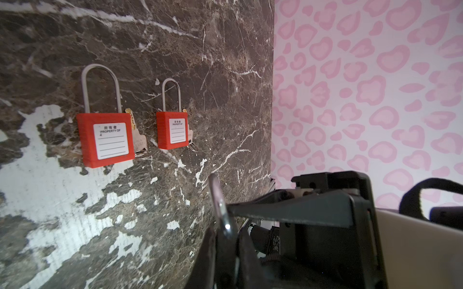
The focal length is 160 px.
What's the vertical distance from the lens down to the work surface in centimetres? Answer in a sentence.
The camera is at 19.1 cm.
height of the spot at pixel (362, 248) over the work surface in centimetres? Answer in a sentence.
Its height is 21.5 cm.
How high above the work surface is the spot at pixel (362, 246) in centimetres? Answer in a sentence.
Its height is 21.5 cm.
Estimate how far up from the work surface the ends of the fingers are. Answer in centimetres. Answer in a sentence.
I'd estimate 14.5 cm.
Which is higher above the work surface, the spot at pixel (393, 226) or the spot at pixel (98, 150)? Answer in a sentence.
It's the spot at pixel (393, 226).
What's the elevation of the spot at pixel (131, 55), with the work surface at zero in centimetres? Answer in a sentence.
It's 0.0 cm up.
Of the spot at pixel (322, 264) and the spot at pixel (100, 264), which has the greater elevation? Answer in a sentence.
The spot at pixel (322, 264) is higher.
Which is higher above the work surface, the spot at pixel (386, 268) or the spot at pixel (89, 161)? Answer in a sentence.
The spot at pixel (386, 268) is higher.
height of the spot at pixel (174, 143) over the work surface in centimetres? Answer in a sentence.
It's 2.0 cm up.
